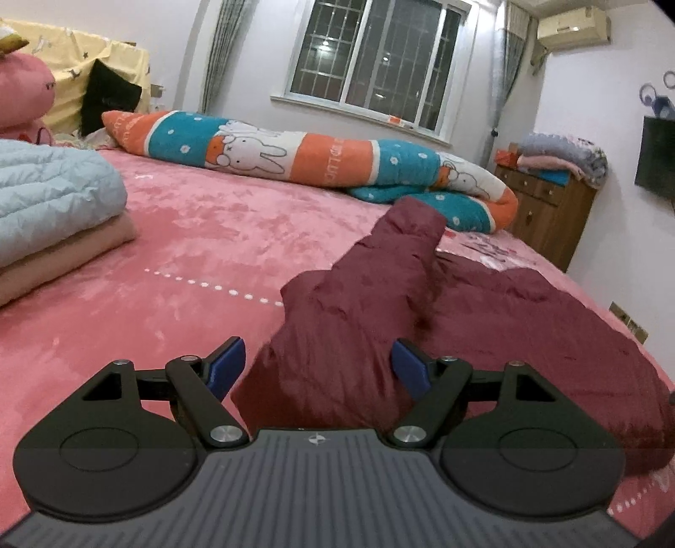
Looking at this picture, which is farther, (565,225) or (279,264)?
(565,225)

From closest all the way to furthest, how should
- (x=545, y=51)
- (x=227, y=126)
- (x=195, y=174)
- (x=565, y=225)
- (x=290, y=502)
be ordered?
1. (x=290, y=502)
2. (x=195, y=174)
3. (x=227, y=126)
4. (x=565, y=225)
5. (x=545, y=51)

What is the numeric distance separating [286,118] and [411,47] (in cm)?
118.3

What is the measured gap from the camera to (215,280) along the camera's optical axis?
335 mm

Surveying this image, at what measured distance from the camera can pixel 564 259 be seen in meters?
1.449

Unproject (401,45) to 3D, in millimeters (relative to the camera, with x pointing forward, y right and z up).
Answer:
(1973, 640, 1756)

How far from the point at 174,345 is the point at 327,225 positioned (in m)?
0.396

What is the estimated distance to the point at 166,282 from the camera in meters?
0.309

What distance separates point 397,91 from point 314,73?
2.192 ft

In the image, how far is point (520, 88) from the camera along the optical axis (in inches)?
72.83

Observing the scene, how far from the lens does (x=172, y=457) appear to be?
0.160ft

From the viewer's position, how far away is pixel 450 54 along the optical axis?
196.6 cm

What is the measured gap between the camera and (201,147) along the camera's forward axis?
0.803 metres

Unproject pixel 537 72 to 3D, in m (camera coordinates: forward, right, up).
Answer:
(1.763, 1.803, 1.624)

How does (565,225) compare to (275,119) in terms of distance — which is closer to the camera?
(565,225)

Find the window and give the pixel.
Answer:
(375, 58)

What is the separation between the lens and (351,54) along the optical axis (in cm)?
202.5

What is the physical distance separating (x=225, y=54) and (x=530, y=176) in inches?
86.96
